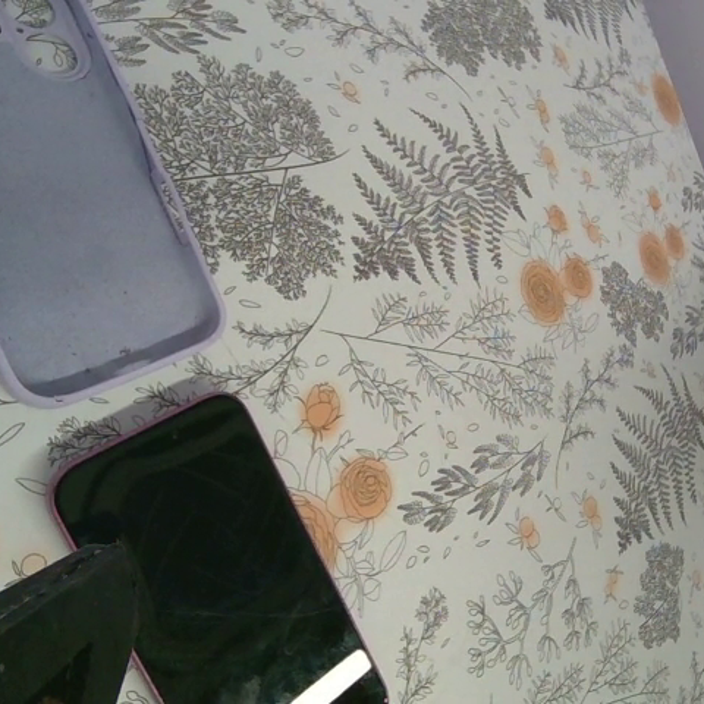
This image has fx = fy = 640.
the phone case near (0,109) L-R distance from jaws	Left: 14.6 cm.
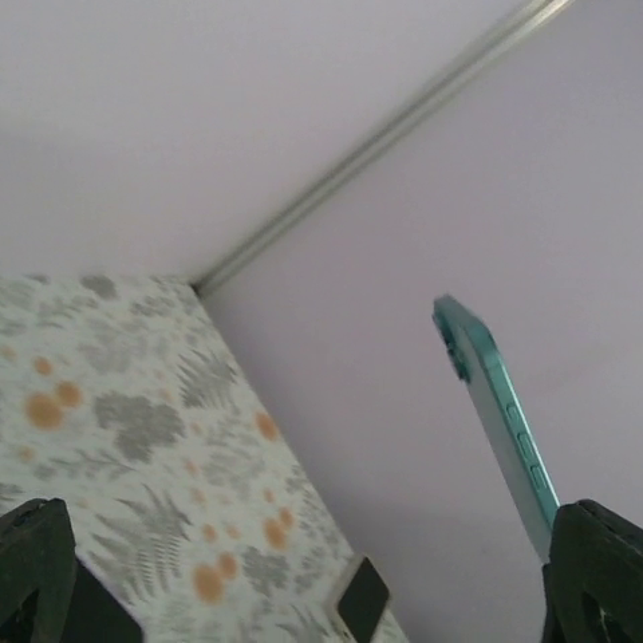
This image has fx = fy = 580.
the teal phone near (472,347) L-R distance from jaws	Right: 5.7 cm.
